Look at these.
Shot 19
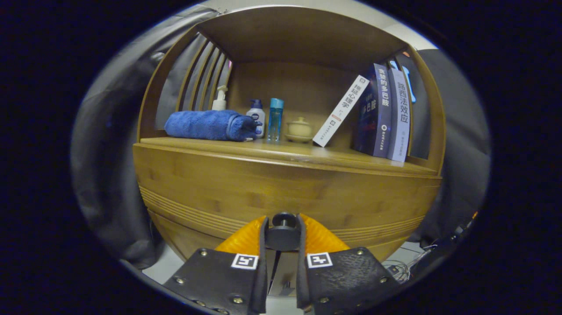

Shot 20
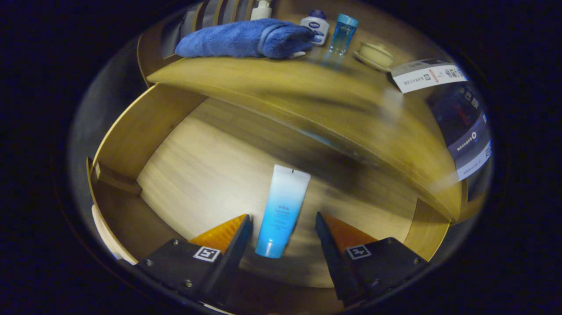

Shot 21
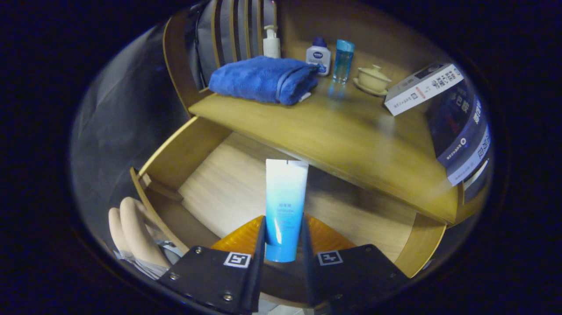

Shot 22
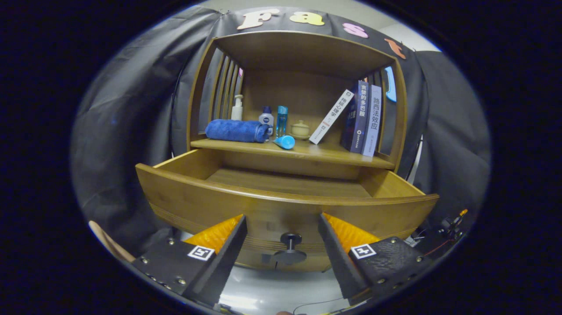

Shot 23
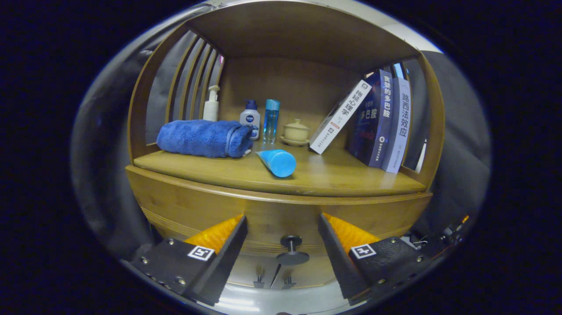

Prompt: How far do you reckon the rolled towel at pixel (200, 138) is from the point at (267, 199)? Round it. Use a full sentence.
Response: The distance from the rolled towel at pixel (200, 138) to the point at (267, 199) is 15 centimeters.

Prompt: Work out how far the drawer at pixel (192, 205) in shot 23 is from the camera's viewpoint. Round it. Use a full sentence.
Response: The distance between the camera and the drawer at pixel (192, 205) in shot 23 comes out to 13 centimeters.

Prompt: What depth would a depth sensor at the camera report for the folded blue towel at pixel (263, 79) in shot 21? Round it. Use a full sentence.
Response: The folded blue towel at pixel (263, 79) in shot 21 is at a depth of 16 centimeters.

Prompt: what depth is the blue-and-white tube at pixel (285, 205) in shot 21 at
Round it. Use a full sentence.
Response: The blue-and-white tube at pixel (285, 205) in shot 21 lies at roughly 13 centimeters from the camera.

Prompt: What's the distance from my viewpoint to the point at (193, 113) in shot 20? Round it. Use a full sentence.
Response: Along the camera's viewing axis, the point at (193, 113) in shot 20 is 21 centimeters out.

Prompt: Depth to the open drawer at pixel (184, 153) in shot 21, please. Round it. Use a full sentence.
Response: The open drawer at pixel (184, 153) in shot 21 has a depth from the camera of 22 centimeters.

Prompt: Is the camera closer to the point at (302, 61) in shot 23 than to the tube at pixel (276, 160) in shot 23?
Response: No.

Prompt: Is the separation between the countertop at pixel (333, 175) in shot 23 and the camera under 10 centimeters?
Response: No.

